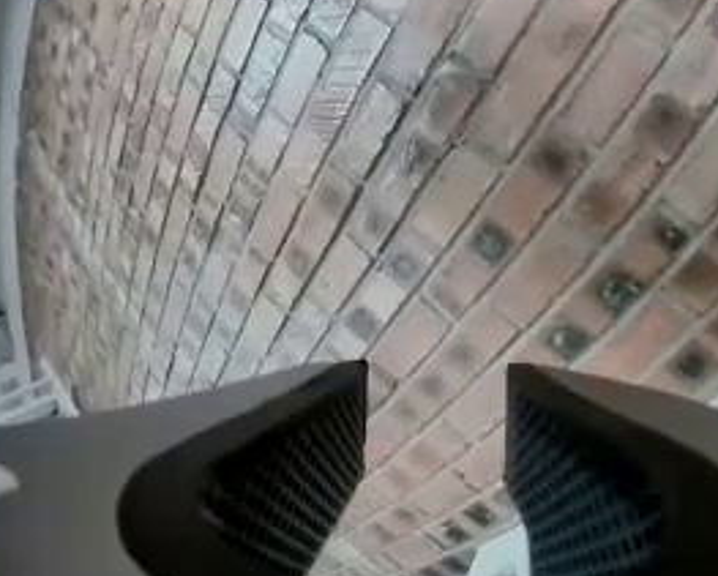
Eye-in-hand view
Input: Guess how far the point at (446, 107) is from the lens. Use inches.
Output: It's 14.5 in away.
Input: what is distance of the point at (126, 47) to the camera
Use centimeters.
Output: Approximately 63.6 cm.
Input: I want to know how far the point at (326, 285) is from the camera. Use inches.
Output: The point at (326, 285) sits about 21.7 in away.
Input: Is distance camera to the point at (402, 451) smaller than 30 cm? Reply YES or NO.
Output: NO
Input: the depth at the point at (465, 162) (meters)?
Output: It's 0.381 m away.
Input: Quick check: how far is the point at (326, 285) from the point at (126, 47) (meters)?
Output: Around 0.572 m, point to point.
